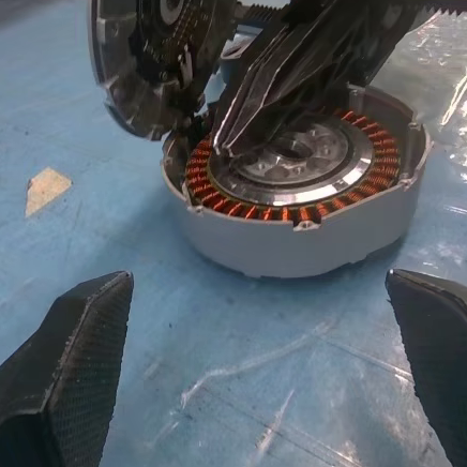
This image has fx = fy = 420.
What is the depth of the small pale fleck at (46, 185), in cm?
21.0
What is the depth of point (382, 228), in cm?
13.5
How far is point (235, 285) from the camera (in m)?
0.150
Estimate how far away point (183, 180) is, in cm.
16.1
